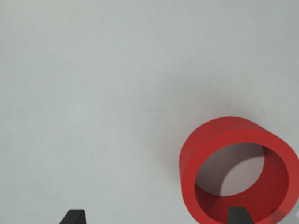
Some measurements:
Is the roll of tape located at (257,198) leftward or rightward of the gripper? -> Right.
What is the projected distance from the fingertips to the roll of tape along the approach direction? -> 10.1 cm.
